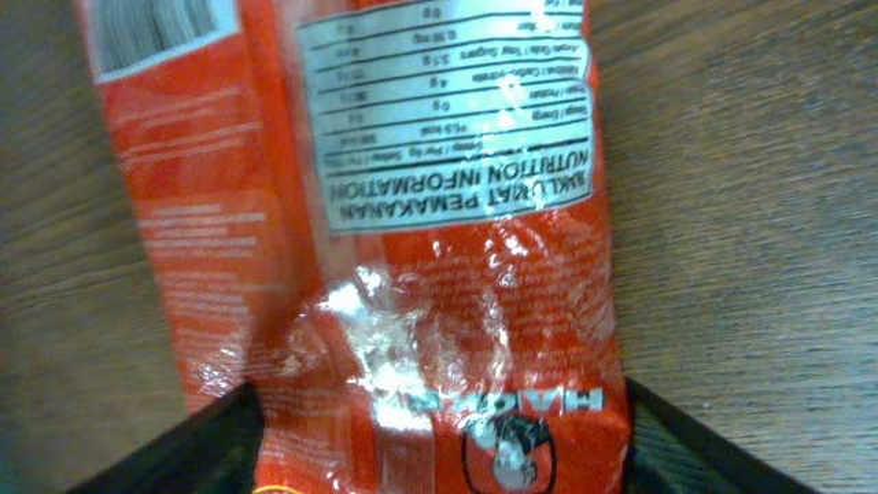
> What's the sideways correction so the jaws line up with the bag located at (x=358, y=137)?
1.1 centimetres to the left
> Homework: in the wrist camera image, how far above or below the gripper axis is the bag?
5.8 centimetres up
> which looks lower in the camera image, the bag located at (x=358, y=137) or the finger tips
the finger tips
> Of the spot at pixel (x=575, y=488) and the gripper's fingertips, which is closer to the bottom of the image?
the spot at pixel (x=575, y=488)
